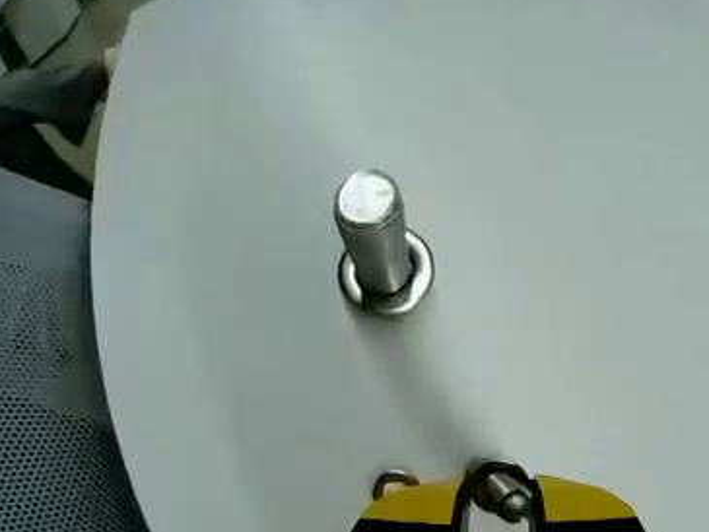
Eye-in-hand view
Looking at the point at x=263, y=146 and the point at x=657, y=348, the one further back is the point at x=263, y=146.
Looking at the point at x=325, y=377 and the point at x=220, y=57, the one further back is the point at x=220, y=57.
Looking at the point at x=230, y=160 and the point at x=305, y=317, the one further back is the point at x=230, y=160.
